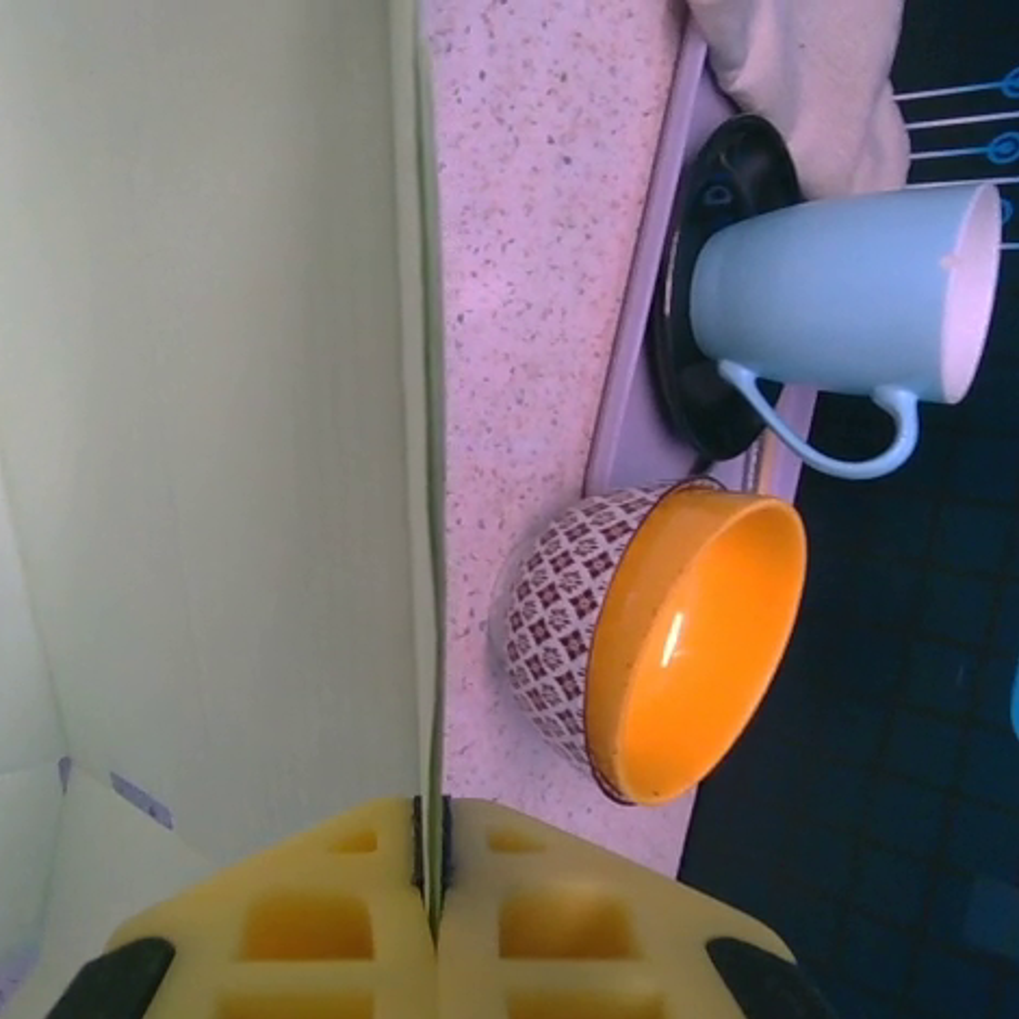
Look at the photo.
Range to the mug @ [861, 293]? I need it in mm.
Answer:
317
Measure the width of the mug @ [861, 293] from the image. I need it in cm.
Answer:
11.3
